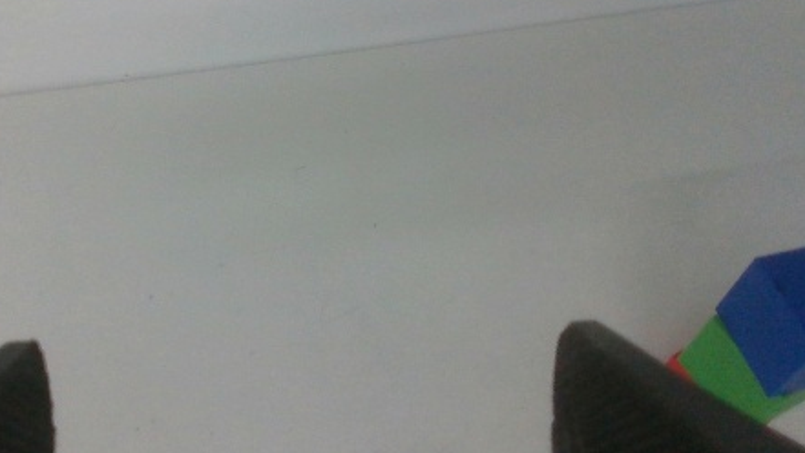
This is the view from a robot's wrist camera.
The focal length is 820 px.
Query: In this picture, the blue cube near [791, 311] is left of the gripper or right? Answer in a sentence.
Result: To reach the blue cube near [791, 311], the hand has to go right.
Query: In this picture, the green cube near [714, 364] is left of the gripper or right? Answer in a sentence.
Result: To reach the green cube near [714, 364], the hand has to go right.
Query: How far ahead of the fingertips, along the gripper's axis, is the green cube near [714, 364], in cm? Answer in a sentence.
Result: The approach depth from the fingertips to the green cube near [714, 364] is about 26.6 cm.
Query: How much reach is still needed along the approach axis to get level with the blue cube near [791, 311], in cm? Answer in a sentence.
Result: In the gripper's forward direction, the gap from the tips to the blue cube near [791, 311] measures 22.0 cm.
